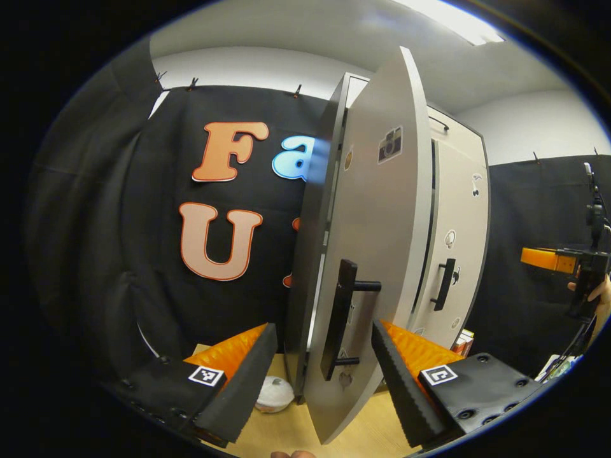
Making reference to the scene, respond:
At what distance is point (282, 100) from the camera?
66.7 cm

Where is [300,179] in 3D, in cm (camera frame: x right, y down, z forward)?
(-1.8, -19.4, 67.7)

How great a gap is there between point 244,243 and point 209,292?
9.82 inches

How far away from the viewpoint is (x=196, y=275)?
633mm

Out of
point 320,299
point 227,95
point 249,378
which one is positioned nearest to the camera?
point 249,378

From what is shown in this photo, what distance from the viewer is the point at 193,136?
609 mm

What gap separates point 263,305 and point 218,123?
2.577 ft

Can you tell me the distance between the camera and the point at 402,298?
13.3 centimetres

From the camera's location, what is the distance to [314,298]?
0.356m

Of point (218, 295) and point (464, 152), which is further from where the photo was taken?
point (218, 295)

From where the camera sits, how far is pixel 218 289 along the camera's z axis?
2.121ft

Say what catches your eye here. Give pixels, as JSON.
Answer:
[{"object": "wooden floor", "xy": [362, 436]}]

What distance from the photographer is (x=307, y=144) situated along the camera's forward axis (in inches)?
26.84

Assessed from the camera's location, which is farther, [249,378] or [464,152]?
[464,152]

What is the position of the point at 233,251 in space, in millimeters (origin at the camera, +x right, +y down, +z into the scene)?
(-244, 85, 650)

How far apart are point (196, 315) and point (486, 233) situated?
1050 millimetres

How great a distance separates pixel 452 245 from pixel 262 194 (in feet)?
1.923

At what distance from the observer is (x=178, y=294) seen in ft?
2.062
